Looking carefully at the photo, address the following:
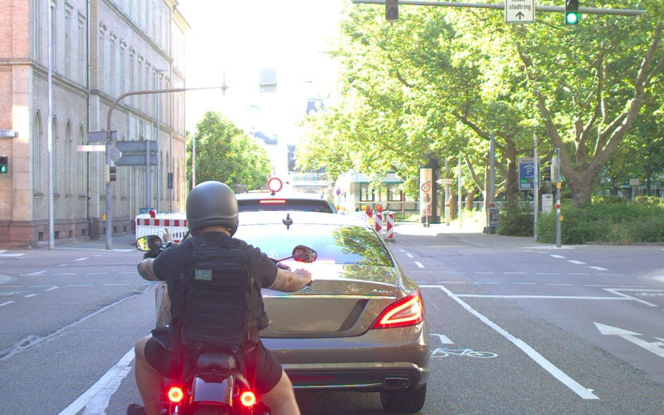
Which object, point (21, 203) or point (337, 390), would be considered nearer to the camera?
point (337, 390)

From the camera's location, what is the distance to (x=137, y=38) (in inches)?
2703

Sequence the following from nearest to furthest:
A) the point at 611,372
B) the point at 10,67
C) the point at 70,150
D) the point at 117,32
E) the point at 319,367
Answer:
the point at 319,367 → the point at 611,372 → the point at 10,67 → the point at 70,150 → the point at 117,32

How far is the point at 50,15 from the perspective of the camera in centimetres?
5065

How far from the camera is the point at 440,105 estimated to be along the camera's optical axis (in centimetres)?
7288

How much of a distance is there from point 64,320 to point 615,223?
37.1 m

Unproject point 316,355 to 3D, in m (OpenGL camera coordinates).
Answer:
(-0.10, -0.93, -9.55)

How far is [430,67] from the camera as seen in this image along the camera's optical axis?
234 feet

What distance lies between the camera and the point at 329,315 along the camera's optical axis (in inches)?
382

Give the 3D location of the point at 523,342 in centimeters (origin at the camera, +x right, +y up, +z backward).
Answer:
(208, -146, -1645)

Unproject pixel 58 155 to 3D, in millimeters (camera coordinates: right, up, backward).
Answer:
(-9244, 1734, -51142)

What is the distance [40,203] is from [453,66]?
26608 mm

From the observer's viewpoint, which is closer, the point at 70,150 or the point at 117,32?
the point at 70,150

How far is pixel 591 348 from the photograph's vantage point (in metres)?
16.0

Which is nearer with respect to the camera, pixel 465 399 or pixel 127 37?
pixel 465 399

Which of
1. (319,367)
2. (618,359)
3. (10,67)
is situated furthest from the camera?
(10,67)

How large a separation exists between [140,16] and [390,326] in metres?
61.7

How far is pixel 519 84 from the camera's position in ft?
193

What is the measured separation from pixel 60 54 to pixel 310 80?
8.54 metres

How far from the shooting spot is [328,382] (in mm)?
9591

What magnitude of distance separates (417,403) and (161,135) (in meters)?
67.9

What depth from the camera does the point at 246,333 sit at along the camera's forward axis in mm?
7066

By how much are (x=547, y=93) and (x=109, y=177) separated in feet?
58.5
